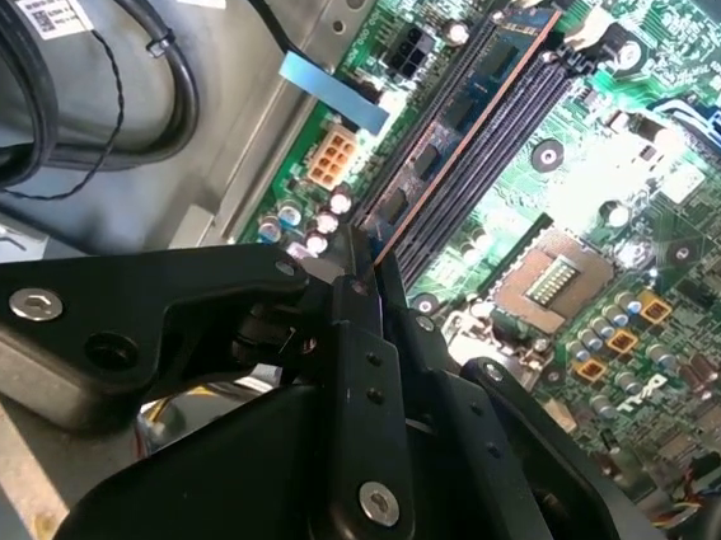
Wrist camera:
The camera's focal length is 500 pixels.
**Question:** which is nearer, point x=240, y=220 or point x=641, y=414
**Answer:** point x=240, y=220

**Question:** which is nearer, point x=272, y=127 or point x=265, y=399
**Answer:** point x=265, y=399

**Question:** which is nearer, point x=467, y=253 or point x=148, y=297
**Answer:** point x=148, y=297

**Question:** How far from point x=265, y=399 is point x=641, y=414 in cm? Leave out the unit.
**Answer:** 23.4

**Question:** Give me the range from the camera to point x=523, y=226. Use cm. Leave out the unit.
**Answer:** 19.6

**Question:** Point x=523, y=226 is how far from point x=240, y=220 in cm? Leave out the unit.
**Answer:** 11.0

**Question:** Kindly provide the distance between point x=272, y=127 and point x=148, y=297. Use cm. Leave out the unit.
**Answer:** 11.7

